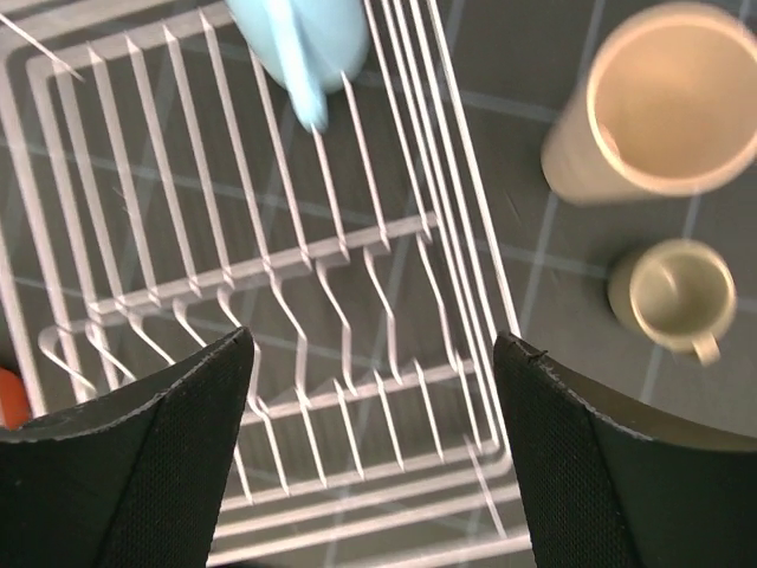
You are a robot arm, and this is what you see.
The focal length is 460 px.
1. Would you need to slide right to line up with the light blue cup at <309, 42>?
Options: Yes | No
No
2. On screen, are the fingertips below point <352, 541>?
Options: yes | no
no
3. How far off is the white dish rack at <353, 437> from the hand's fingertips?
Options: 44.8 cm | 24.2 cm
24.2 cm
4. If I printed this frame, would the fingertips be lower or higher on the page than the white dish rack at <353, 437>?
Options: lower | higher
higher
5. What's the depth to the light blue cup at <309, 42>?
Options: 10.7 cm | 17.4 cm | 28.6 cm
28.6 cm
